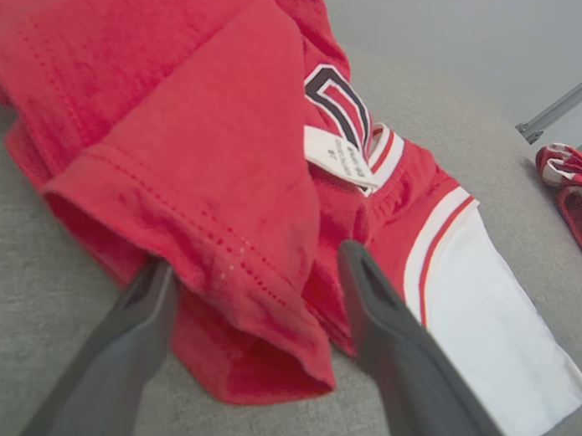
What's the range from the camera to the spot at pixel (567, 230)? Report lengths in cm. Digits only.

39.5

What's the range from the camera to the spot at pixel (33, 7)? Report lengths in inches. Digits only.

4.5

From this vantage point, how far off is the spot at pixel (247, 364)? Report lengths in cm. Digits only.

13.0

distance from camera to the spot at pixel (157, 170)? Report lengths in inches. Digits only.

4.0

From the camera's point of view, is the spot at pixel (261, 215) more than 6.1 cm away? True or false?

true

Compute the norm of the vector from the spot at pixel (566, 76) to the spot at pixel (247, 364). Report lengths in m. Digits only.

1.173

